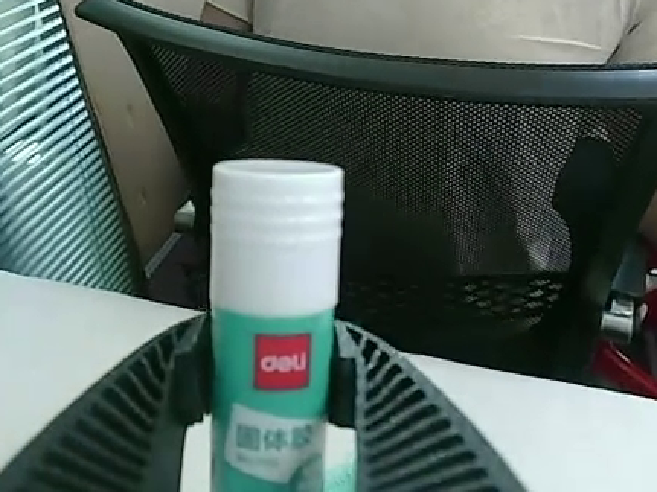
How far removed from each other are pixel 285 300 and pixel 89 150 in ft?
4.01

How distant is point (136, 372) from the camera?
0.11 m

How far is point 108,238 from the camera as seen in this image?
1.36 metres

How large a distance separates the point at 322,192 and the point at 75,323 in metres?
0.40

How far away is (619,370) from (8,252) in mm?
1070

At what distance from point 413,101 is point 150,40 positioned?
20.3cm

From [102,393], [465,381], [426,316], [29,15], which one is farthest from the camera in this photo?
[29,15]

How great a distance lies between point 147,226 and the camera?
4.549 feet

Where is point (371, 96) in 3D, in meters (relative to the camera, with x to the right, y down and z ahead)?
(0.032, -0.111, 0.511)

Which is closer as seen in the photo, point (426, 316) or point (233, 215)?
point (233, 215)

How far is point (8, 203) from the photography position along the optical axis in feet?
3.65

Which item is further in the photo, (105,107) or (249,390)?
(105,107)

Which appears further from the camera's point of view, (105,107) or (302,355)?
(105,107)

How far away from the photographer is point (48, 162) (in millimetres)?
1170

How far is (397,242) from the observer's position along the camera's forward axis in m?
0.62

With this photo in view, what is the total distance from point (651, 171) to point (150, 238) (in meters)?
1.09

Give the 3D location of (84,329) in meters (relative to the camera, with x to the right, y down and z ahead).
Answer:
(-0.173, 0.059, 0.479)

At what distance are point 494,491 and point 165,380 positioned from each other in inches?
2.13

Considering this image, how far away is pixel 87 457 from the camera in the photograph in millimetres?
93

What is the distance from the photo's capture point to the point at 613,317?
2.260 feet

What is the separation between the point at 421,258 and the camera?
0.63 meters

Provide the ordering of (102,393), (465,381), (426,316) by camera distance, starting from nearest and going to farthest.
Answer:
(102,393) → (465,381) → (426,316)

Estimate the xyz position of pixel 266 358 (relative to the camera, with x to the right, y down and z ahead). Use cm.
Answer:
(-1.1, 2.1, 12.5)
